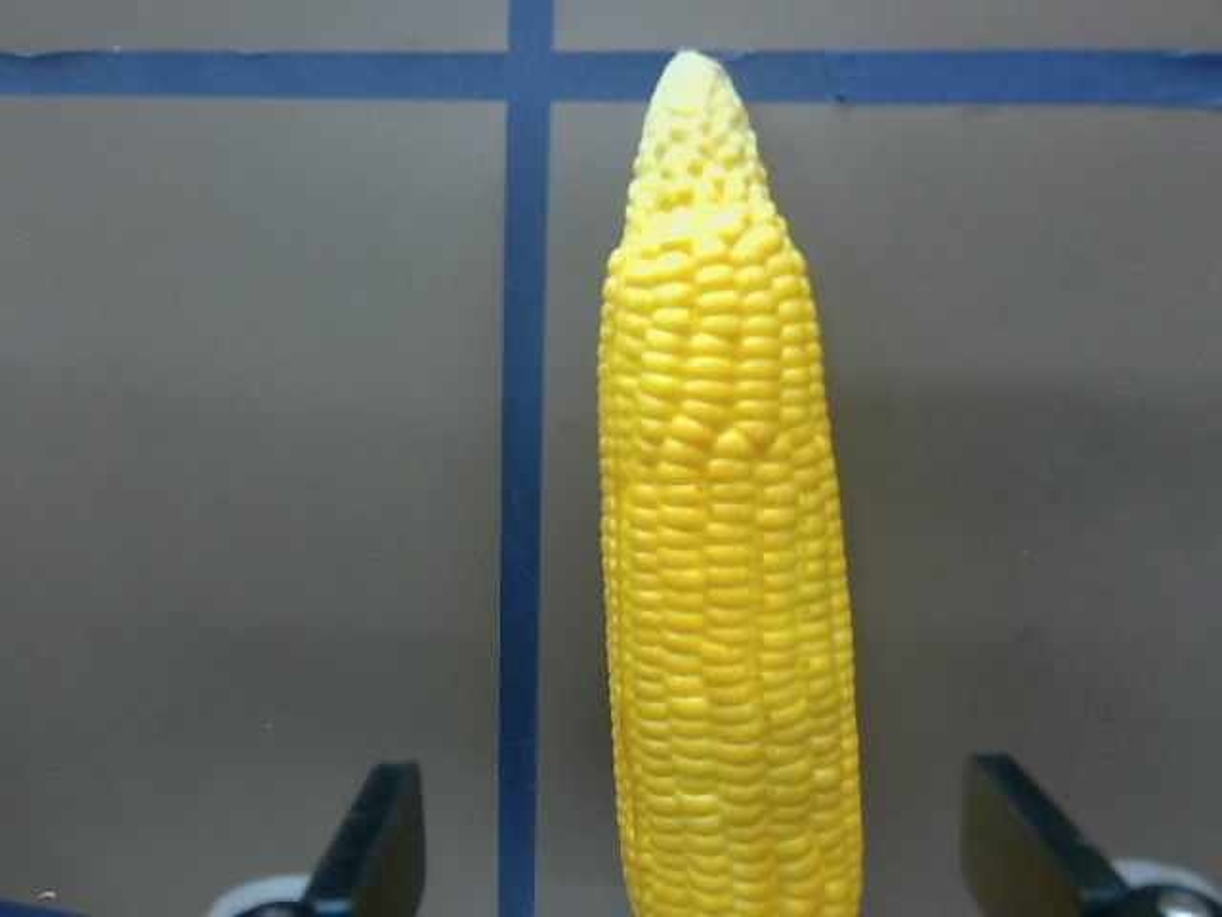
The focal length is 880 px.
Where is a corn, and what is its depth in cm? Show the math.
Location: (722, 545)
Endpoints: (604, 493), (835, 480)
Apparent size = √((835 - 604)² + (493 - 480)²) = 231 px
Actual size ≈ 4.3 cm
Depth = focal length × actual size / apparent size = 880 × 4.3 / 231 = 16.4 cm
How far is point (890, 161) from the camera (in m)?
0.178
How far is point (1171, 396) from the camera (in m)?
0.177
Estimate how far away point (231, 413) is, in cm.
21.8
